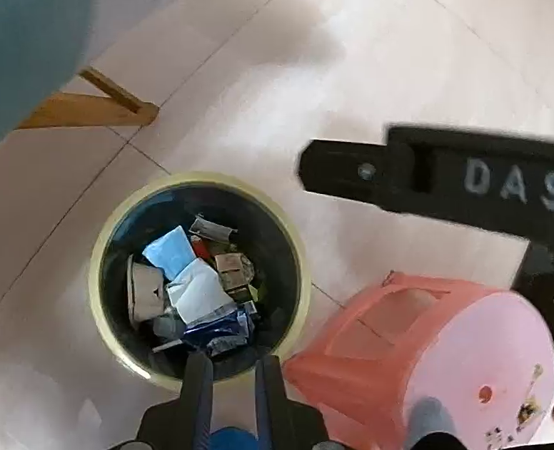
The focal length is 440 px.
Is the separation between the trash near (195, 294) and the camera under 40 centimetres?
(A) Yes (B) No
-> B
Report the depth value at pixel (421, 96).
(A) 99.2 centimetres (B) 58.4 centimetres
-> A
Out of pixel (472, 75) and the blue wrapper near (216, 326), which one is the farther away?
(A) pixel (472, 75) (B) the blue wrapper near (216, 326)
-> A
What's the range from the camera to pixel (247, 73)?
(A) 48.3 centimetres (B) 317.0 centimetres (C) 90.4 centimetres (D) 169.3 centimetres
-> C
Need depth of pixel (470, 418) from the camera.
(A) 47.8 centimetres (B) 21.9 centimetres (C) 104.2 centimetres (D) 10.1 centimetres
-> A
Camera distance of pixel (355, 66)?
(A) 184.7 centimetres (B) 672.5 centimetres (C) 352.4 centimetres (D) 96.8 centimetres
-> D
